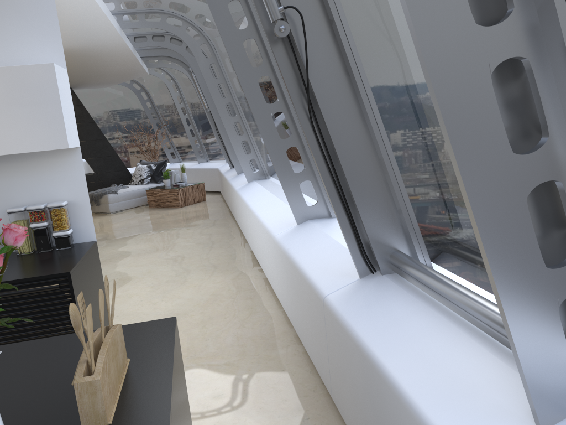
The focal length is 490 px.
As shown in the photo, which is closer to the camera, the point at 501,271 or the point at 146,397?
the point at 501,271

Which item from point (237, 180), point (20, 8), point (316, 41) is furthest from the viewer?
point (237, 180)

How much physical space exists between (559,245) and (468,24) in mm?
626

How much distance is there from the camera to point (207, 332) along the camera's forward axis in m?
3.83

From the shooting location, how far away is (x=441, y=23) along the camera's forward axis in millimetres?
1032

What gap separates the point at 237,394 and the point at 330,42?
2017 mm

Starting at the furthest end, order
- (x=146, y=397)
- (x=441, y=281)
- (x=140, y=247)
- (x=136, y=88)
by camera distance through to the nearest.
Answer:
(x=136, y=88) → (x=140, y=247) → (x=441, y=281) → (x=146, y=397)

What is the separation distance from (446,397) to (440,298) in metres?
0.59

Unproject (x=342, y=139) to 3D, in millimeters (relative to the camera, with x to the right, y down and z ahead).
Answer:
(284, -347, 2340)

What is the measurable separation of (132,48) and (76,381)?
25.5 ft

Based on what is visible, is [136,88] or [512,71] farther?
[136,88]

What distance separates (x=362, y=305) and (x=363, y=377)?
37cm

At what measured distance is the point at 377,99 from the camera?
2172 mm

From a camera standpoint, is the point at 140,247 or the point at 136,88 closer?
the point at 140,247

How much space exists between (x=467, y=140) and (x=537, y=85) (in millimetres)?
204

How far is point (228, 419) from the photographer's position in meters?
2.65

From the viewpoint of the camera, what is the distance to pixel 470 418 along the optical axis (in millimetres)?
1392

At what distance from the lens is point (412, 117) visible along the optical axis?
1918 millimetres

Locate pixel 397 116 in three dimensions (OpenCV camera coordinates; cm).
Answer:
(48, -40, 205)

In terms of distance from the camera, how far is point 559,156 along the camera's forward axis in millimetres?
1136

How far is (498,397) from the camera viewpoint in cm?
142

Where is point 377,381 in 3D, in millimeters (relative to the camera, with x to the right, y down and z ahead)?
(354, 632, 1840)

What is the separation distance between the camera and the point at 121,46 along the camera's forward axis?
7.30 meters
